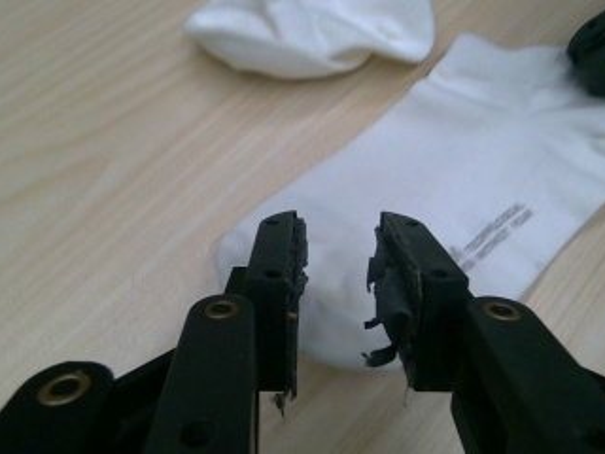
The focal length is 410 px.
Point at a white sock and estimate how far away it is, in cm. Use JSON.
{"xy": [498, 156], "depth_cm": 15.8}
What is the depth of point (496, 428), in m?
0.06
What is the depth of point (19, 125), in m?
0.17
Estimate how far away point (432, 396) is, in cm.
11.9
